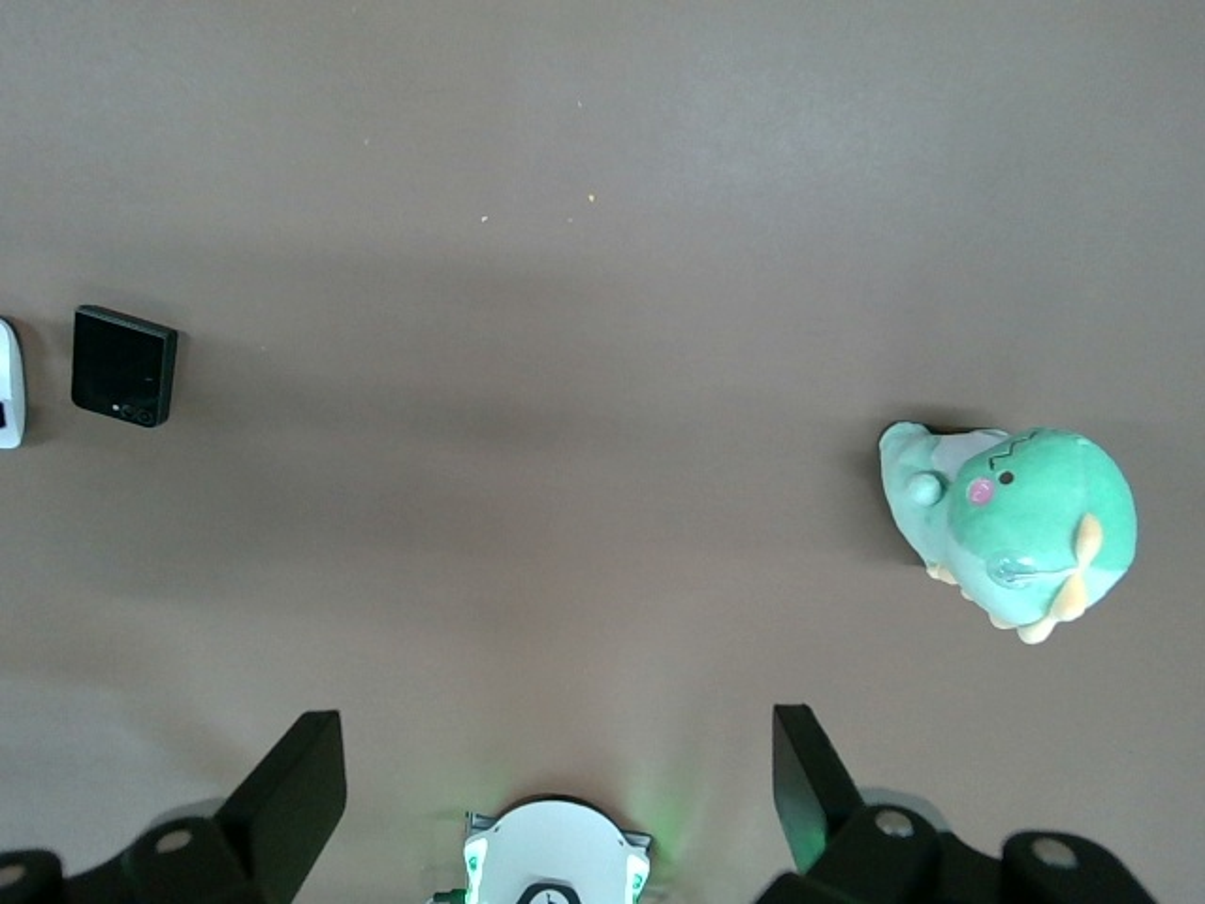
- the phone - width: 7.8 cm.
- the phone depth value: 56.9 cm.
